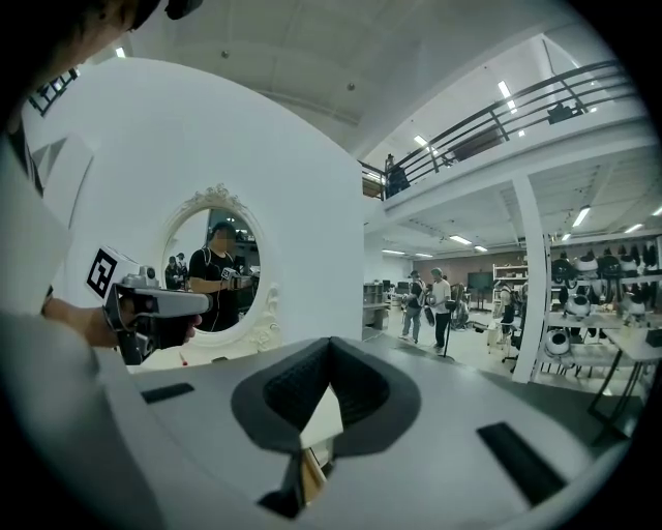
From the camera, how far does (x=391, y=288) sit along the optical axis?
4.78 m

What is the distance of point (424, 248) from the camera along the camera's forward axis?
5.26 metres

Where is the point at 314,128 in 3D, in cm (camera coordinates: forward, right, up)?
(86.0, -11.0, 90.1)

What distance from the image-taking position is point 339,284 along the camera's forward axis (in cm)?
86.6

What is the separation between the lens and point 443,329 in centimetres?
253.2

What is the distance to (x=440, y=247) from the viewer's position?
523.3cm

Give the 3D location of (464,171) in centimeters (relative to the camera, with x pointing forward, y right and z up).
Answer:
(156.7, 183.1, 125.4)

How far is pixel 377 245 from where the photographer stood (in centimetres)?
474.0

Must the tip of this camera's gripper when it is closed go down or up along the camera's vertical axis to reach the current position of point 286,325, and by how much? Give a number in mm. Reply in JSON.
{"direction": "down", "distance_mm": 245}

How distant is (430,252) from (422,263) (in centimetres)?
54.3

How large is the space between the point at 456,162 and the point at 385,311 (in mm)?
3731

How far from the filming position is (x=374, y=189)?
346.3 cm

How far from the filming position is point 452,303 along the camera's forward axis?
2229 mm

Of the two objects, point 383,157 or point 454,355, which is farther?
point 383,157

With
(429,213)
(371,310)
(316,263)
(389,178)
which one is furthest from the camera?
(371,310)

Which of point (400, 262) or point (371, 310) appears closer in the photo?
point (371, 310)

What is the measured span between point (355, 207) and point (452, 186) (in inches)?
77.93

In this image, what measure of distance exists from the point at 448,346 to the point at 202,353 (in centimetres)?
375.5

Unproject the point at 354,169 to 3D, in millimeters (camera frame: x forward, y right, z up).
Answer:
(991, 160, 653)

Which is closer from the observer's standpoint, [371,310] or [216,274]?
[216,274]

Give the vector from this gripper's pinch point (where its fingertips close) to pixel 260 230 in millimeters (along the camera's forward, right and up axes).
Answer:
(558, -315, 200)

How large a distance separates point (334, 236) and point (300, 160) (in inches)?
18.85

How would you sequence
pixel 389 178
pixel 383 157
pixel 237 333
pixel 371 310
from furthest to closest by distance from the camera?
1. pixel 383 157
2. pixel 371 310
3. pixel 389 178
4. pixel 237 333

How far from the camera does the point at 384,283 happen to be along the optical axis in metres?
4.83

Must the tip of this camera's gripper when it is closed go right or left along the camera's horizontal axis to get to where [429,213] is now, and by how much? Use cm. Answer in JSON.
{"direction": "right", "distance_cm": 193.3}

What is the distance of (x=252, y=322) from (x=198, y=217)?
1.755ft

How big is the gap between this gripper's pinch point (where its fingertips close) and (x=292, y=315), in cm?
66.8
